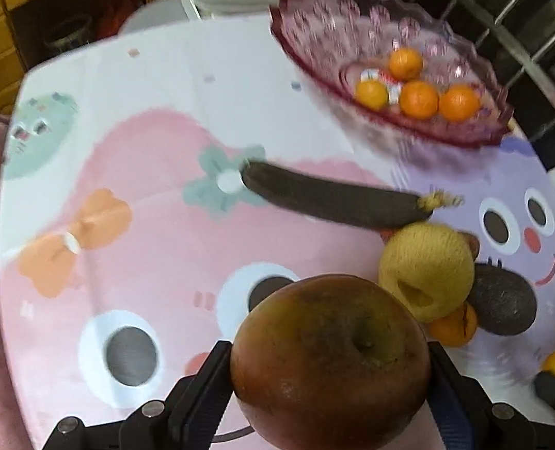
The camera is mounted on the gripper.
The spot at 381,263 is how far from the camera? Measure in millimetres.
211 mm.
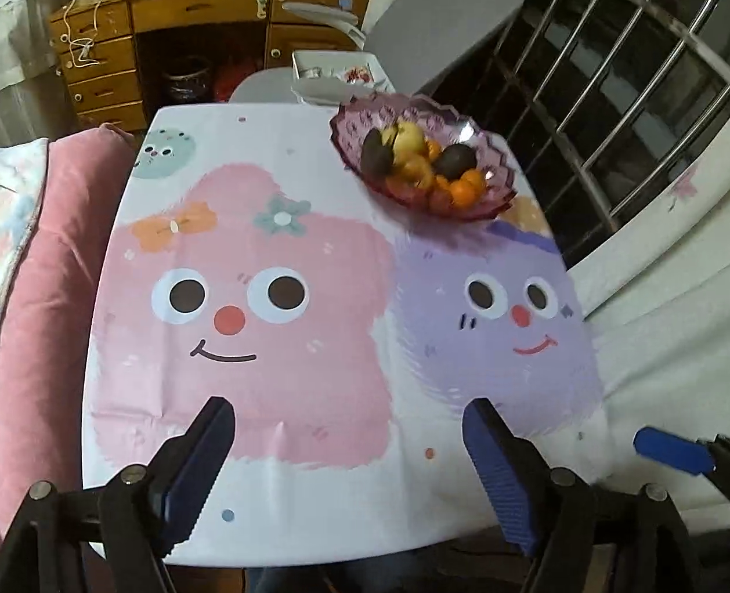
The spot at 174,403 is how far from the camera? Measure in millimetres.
310 mm.
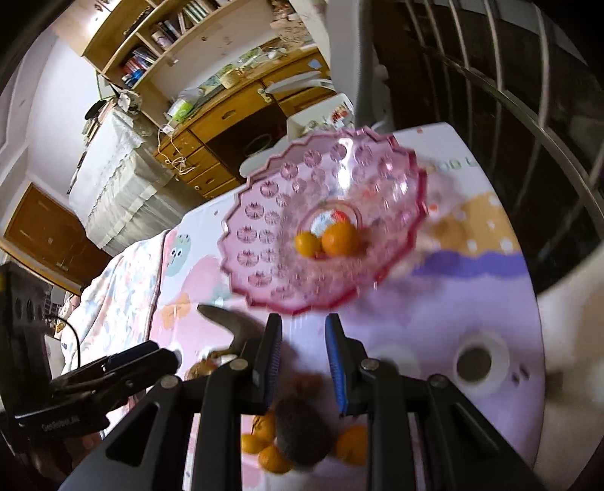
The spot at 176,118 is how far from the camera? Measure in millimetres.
1070 mm.
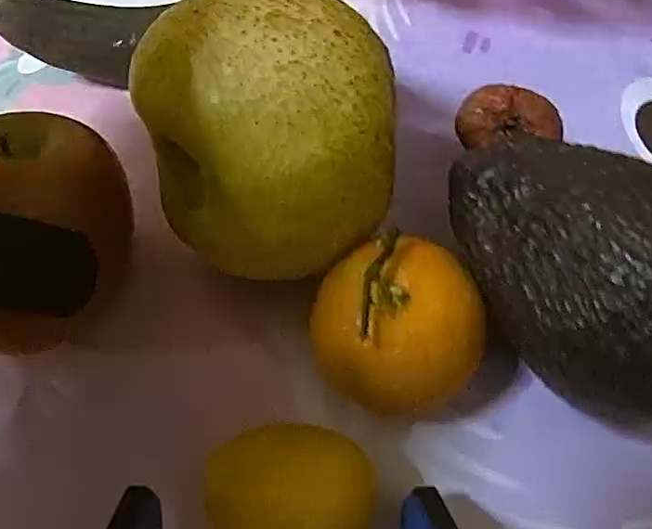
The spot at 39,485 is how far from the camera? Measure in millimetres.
132 mm.
